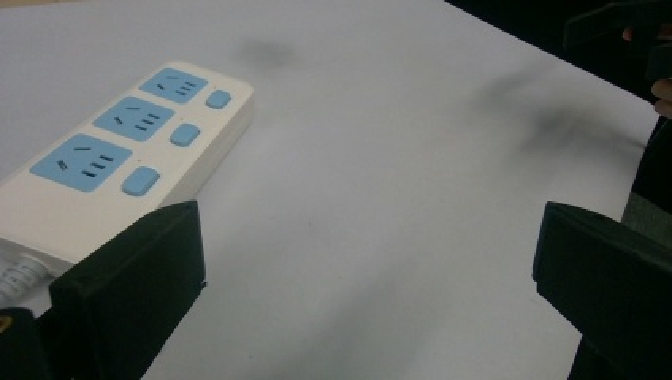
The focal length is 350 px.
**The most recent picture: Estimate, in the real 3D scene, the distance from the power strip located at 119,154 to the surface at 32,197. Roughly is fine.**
About 4 cm.

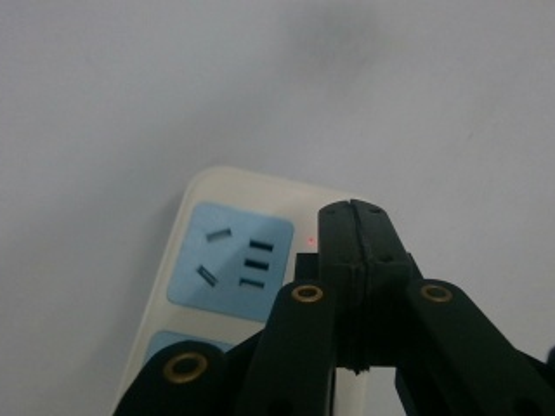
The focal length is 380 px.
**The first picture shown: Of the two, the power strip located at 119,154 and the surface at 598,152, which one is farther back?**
I think the surface at 598,152.

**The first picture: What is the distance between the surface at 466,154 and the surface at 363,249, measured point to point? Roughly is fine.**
About 15 cm apart.

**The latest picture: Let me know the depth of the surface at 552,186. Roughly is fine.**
Somewhere near 17 cm.

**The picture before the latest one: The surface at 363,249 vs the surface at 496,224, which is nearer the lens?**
The surface at 363,249 is closest.

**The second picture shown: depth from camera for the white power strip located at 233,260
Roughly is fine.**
Looks like 12 cm.

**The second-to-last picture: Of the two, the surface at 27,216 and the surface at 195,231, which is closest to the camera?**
Pretty sure it's the surface at 195,231.

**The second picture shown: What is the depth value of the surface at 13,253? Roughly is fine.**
About 15 cm from the camera.

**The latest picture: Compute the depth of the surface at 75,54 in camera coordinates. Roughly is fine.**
Roughly 18 cm from the viewpoint.

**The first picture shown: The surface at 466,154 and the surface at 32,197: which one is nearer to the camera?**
I'd say the surface at 32,197.

